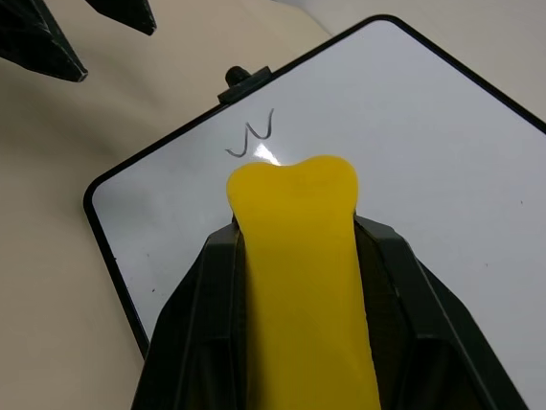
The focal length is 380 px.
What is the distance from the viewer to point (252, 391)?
0.078 meters

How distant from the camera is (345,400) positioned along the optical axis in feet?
0.249

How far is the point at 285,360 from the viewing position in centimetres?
7.9

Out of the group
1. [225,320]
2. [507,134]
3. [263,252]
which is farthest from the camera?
[507,134]

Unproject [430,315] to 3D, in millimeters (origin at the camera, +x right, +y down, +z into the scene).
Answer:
(26, 18, 64)

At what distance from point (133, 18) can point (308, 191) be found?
0.427ft

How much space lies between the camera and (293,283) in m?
0.084

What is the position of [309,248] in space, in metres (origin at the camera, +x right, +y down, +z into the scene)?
(0.008, 0.010, 0.088)

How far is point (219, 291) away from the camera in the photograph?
6.8 centimetres

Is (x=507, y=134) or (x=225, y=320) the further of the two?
(x=507, y=134)

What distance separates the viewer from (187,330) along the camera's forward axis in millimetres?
62

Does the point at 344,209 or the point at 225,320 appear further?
the point at 344,209

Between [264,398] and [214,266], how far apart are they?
0.096 feet

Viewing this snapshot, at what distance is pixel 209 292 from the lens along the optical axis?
67 mm

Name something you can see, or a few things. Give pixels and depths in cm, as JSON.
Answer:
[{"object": "eraser", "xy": [308, 286], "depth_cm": 8.4}]

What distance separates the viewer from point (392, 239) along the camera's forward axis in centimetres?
8.2

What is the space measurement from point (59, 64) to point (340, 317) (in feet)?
0.372
